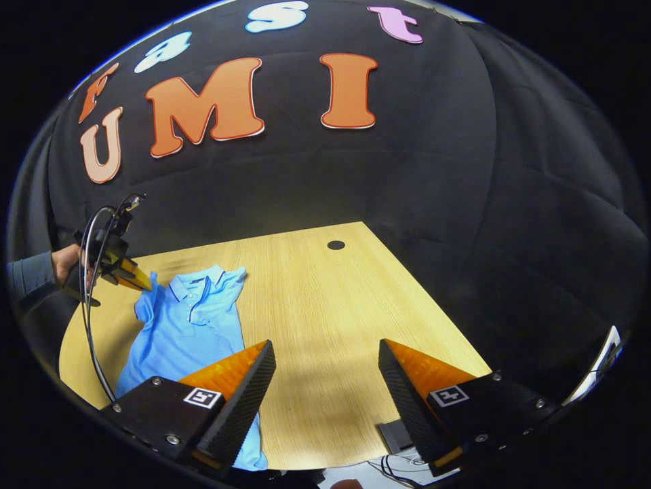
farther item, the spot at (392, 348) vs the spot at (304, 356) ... the spot at (304, 356)
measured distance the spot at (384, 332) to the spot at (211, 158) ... 66.1 centimeters
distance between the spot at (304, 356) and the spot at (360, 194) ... 59.3 centimeters
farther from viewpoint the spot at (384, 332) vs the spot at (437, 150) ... the spot at (437, 150)
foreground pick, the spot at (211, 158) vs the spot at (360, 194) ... the spot at (211, 158)
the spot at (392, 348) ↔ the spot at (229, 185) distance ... 64.4 centimeters
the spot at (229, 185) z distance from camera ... 59.6 centimeters
